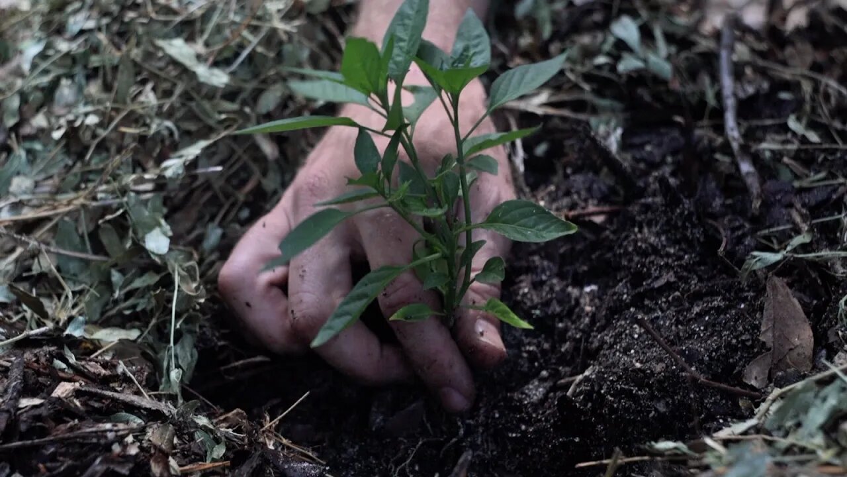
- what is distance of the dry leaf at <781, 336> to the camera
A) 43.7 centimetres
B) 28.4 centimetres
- A) 43.7 centimetres
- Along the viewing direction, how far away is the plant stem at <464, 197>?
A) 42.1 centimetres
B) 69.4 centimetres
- A) 42.1 centimetres
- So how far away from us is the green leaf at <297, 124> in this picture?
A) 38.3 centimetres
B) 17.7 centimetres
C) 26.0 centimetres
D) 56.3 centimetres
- A) 38.3 centimetres
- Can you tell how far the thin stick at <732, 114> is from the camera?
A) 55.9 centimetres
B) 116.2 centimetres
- A) 55.9 centimetres
